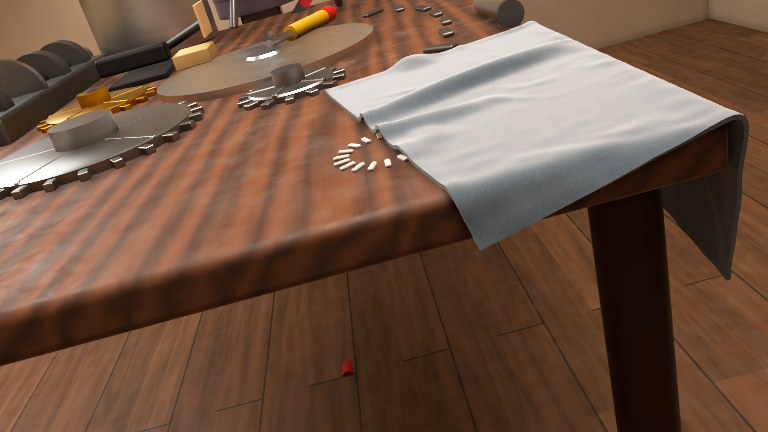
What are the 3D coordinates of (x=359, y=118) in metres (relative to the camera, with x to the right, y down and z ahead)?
(-0.029, -0.116, 0.791)

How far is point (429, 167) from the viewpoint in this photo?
23.45 inches

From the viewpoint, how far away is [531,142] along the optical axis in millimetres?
592

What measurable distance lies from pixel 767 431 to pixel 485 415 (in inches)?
20.52

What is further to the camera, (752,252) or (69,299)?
(752,252)

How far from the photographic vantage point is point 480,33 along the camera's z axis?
1.079 metres

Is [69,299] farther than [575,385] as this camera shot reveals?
No

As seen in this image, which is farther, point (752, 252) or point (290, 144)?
point (752, 252)

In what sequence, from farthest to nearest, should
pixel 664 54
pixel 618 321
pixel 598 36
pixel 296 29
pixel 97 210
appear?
pixel 598 36 > pixel 664 54 > pixel 296 29 > pixel 97 210 > pixel 618 321

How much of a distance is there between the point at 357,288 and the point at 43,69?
3.354 ft

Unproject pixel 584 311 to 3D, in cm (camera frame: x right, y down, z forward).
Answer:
(49.4, 23.5, 163.9)

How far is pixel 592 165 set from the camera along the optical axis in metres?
0.536

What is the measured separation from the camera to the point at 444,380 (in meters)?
1.540

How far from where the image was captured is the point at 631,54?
136.41 inches

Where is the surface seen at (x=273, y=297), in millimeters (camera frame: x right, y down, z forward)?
(-348, 257, 2095)

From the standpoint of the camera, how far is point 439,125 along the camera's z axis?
2.279 ft

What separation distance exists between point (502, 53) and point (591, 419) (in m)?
0.794

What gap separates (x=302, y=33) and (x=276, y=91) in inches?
18.01

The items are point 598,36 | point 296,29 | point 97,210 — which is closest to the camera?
point 97,210

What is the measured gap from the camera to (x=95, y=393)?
185.8 centimetres

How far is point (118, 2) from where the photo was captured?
5.787ft

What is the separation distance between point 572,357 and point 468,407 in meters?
0.267

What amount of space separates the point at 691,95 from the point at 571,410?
928 mm
